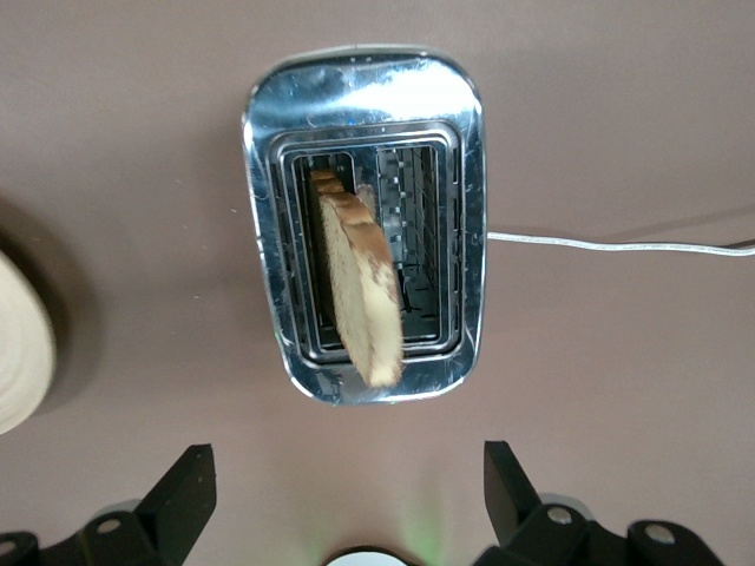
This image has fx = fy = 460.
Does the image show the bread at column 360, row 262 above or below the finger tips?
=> The bread at column 360, row 262 appears above the finger tips in the image.
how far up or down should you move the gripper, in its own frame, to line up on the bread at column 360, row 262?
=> Shift 6.5 cm up to line up.
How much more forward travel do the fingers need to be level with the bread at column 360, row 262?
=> 3.9 cm or so.
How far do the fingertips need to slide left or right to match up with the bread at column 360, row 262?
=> From here, 0.3 cm to the right.
